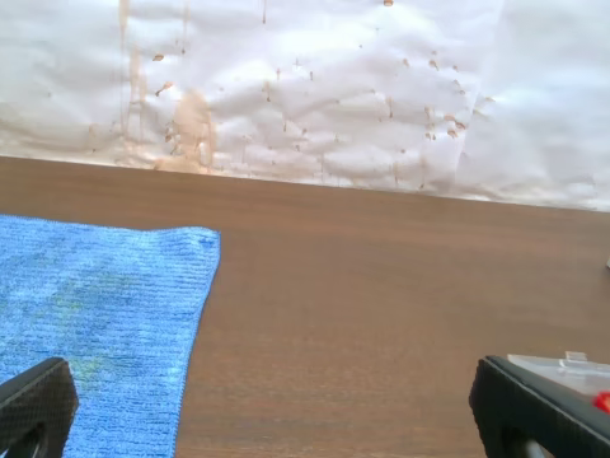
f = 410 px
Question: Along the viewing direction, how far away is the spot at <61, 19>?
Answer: 19.9 inches

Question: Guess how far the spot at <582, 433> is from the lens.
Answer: 2.6 inches

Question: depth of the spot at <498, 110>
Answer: 23.5 inches

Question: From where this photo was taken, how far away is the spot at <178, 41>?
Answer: 20.8 inches

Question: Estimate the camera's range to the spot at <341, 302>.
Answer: 15.5 inches

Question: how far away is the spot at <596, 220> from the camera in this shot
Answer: 25.2 inches

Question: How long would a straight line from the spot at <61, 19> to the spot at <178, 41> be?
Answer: 6.1 inches

